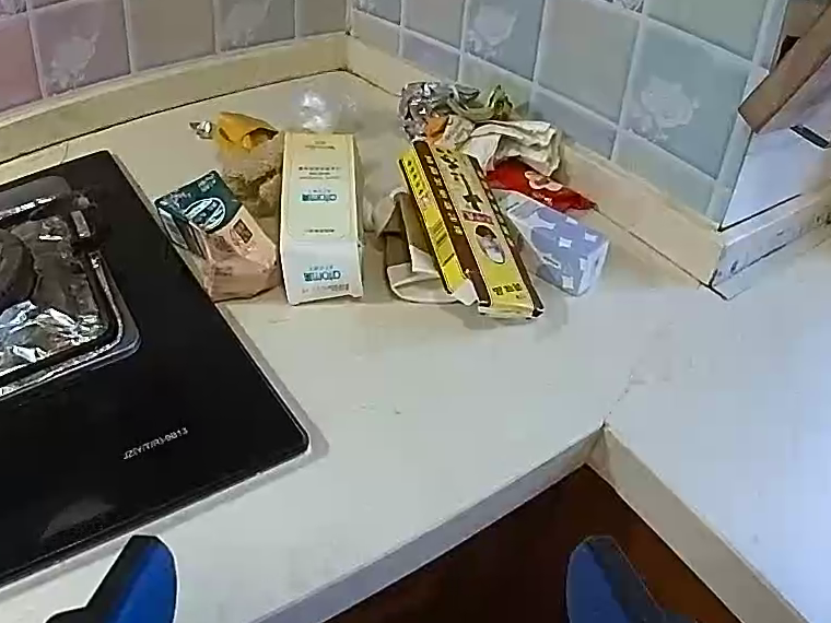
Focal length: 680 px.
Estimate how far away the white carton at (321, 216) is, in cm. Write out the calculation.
Actual span ≈ 5.2 cm
Edge pixels: (280, 218), (358, 215)
Span in pixels = √((358 - 280)² + (218 - 215)²) = 78 px
Depth = focal length · actual span / span in pixels = 680 · 5.2 / 78 = 45.3 cm
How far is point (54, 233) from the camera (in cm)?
47.5
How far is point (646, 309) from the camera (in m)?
0.454
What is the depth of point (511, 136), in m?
0.531
